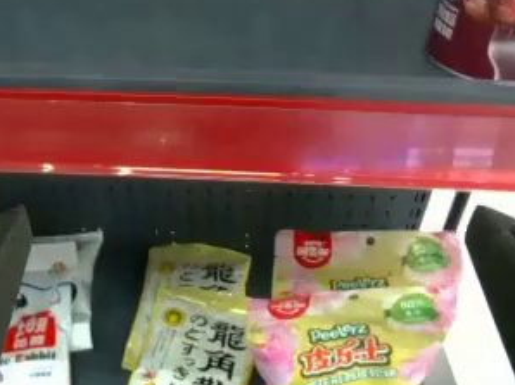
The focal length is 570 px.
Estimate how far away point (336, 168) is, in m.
0.278
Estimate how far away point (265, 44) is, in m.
0.301
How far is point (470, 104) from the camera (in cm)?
26.3
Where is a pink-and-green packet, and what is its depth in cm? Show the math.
Pixel: (358, 340)
Edges: (263, 378), (431, 367)
Size in pixels = sqrt((431 - 263)**2 + (378 - 367)**2) = 168 px
Actual size ~ 15.5 cm
Distance from the camera = focal length * actual size / size in pixels = 570 * 15.5 / 168 = 52.6 cm
